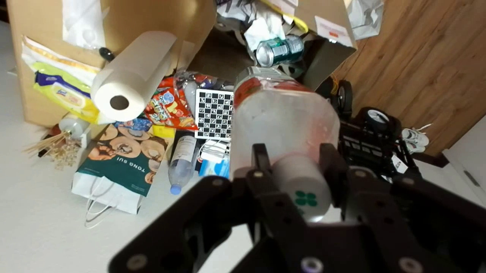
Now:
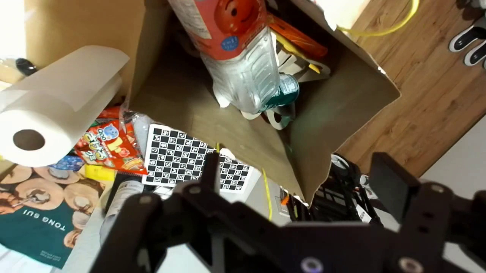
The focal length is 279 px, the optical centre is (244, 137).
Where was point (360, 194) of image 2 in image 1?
[400, 147]
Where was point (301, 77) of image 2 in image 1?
[304, 38]
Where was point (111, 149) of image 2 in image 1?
[169, 111]
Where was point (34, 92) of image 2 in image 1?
[118, 70]
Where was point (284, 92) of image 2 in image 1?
[292, 52]
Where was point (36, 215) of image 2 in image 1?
[125, 161]
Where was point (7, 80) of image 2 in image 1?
[95, 65]
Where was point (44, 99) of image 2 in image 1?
[126, 74]
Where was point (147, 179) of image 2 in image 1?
[198, 133]
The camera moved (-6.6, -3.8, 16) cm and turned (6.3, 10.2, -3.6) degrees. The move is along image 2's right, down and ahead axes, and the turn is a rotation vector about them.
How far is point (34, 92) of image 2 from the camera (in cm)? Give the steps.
Match in image 1: (118, 70)
Lens distortion: small
Corrected for the turn = (118, 70) rotated by (-6.3, -10.2, 3.6) degrees = (60, 87)
Parallax in x = 60 − 34 = 26 px
Pixels from centre = 60 − 244 = -184 px
Depth = (focal length × move right − pixels from centre × move ahead) / parallax = (279 × (-6.6) − (-184) × 16) / 26 = (-1841.4 − (-2944)) / 26 = 1102.6 / 26 = 42.4 cm
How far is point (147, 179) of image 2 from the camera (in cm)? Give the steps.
Match in image 1: (198, 133)
Lens distortion: small
Corrected for the turn = (198, 133) rotated by (-6.3, -10.2, 3.6) degrees = (144, 160)
Parallax in y = 160 − 179 = -19 px
Pixels from centre = 160 − 137 = 23 px
Depth = (focal length × move down − pixels from centre × move ahead) / parallax = (279 × (-3.8) − 23 × 16) / (-19) = (-1060.2 − 368) / (-19) = -1428.2 / (-19) = 75.2 cm
